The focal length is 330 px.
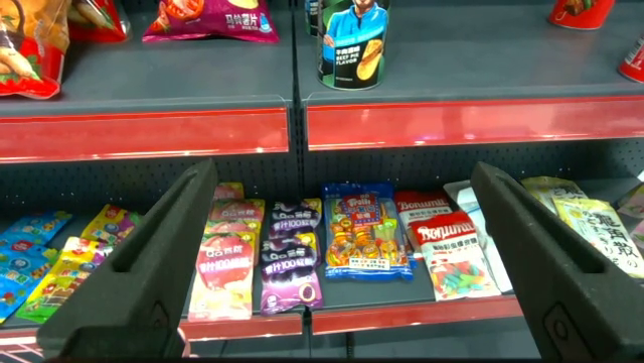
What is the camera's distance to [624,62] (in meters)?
0.343

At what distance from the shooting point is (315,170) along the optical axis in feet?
2.427

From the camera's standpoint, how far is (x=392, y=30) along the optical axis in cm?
43.6

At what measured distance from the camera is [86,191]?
0.724 meters

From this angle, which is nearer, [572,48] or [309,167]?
[572,48]

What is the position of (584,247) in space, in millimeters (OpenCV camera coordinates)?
(66, 15, 82)

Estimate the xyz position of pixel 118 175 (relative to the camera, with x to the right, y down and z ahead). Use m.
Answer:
(-0.445, -0.029, 0.703)

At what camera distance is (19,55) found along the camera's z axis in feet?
0.967

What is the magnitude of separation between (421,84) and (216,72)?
0.691ft

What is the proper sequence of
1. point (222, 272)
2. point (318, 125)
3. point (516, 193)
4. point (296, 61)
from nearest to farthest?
point (516, 193) → point (318, 125) → point (296, 61) → point (222, 272)

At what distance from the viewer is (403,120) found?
29.7 centimetres

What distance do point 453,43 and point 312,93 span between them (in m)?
0.210

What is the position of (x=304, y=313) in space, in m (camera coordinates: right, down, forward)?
(-0.034, 0.222, 0.587)

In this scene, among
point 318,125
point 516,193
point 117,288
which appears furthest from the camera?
point 318,125

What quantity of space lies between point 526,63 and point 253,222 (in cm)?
54.6

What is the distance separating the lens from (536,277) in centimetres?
8.9

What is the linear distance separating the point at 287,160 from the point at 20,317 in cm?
56.5

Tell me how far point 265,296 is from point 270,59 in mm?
408

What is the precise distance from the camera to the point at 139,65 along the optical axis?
361mm

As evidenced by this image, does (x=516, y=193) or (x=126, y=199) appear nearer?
(x=516, y=193)

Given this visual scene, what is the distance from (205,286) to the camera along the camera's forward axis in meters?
0.594

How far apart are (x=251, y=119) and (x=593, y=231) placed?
76.8 cm

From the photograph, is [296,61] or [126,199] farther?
[126,199]
